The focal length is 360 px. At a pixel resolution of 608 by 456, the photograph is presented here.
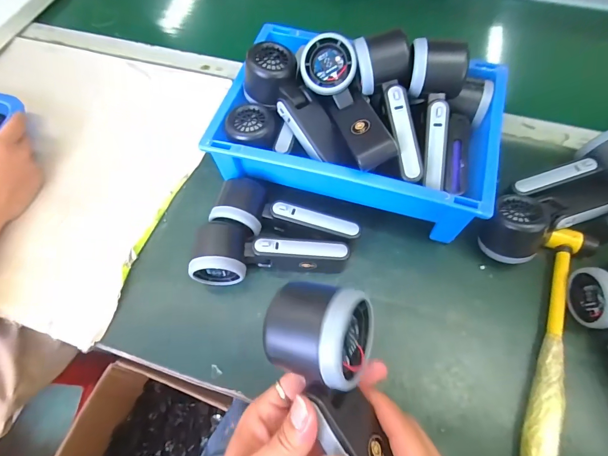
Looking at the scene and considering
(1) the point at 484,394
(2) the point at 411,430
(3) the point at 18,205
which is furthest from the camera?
(3) the point at 18,205

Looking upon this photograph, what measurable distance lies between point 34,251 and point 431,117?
48.6 cm

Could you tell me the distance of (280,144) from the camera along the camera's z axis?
1.304ft

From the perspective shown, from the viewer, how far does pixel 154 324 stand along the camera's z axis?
38.3 cm

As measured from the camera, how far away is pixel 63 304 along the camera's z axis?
1.372 ft

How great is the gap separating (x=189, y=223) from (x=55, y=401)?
94.6 cm

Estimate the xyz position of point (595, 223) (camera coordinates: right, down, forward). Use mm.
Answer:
(321, -5, 392)

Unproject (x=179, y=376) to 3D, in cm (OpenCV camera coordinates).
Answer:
(-12.6, 14.9, 35.9)

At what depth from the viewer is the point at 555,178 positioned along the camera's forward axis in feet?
1.29

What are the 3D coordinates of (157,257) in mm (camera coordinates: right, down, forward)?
(-173, 34, 420)

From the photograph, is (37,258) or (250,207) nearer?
(250,207)

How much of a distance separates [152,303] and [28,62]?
0.46 m

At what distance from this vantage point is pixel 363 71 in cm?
36.5

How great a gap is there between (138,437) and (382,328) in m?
0.79

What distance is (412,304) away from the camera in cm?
39.0

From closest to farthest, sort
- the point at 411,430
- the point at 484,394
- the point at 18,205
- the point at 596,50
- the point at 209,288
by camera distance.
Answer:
the point at 411,430
the point at 484,394
the point at 209,288
the point at 18,205
the point at 596,50

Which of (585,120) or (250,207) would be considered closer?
(250,207)

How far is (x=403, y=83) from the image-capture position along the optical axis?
1.215ft

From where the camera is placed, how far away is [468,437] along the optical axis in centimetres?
32.2

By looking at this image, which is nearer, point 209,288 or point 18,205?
point 209,288

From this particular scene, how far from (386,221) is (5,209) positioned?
457 mm

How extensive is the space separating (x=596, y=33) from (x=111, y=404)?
2.08 meters

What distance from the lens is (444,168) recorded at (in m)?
0.37
